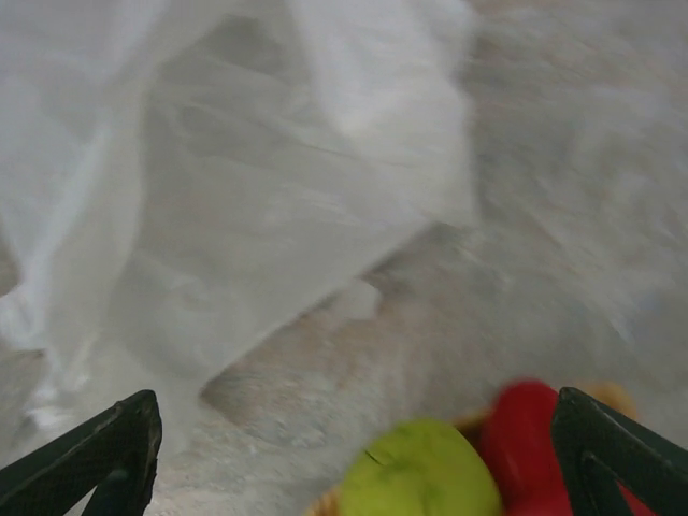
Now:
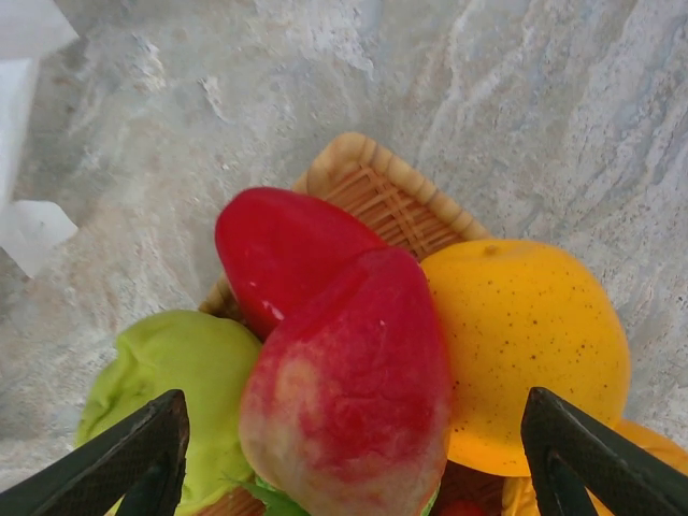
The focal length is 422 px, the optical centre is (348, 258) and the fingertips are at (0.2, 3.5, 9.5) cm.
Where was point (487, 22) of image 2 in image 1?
out of view
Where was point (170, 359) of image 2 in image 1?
[449, 461]
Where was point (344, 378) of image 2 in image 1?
out of view
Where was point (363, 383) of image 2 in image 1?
out of view
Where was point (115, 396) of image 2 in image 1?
[407, 460]
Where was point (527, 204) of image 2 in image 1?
out of view
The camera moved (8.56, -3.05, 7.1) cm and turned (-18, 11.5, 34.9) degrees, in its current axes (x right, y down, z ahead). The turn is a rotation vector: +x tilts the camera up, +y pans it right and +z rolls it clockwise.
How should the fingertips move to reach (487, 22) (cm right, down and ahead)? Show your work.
Match in image 1: out of view, so can't triangulate
Depth by eye ~ 20.7 cm
Right of the camera ~ 6.9 cm
Down from the camera ~ -11.8 cm
Offset = (right, down, depth) - fingertips = (6.9, -11.8, 20.7) - (0.2, 3.5, 9.5) = (6.7, -15.3, 11.2) cm
Between the fingers? no
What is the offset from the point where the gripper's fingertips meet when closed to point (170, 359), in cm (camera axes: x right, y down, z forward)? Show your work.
Match in image 1: (449, 461)
Lens distortion: small
Corrected for the turn = (449, 461) rotated by (18, -11.5, -34.9) degrees = (412, 259)
Parallax in x = 412 - 170 = 242 px
Pixels from centre = 412 - 348 = 64 px
Depth = (focal length * move right - pixels from centre * move ahead) / parallax = (422 * 8.56 - 64 * 7.1) / 242 = (3612.32 - 454.4) / 242 = 3157.92 / 242 = 13.0 cm
Right of the camera = (x - centre x) * depth / focal length = (170 - 348) * 13.0 / 422 = -5.5 cm
Down from the camera = (y - centre y) * depth / focal length = (359 - 258) * 13.0 / 422 = 3.1 cm
Offset = (right, down, depth) - fingertips = (-5.5, 3.1, 13.0) - (0.2, 3.5, 9.5) = (-5.7, -0.4, 3.5) cm
Between the fingers? no
